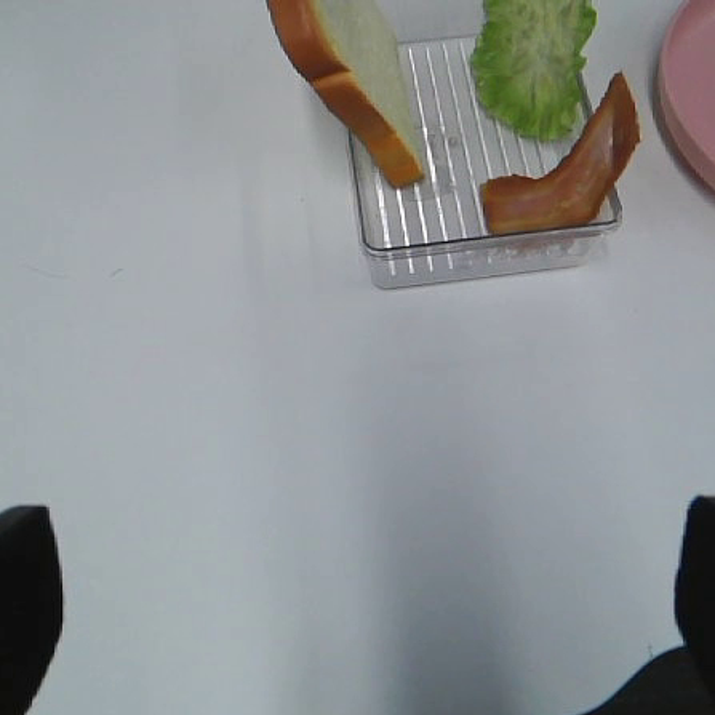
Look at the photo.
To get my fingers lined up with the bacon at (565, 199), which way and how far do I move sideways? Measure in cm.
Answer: 11.5 right
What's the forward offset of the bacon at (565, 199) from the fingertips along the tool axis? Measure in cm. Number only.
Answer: 34.1
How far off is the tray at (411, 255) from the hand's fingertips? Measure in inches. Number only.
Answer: 11.3
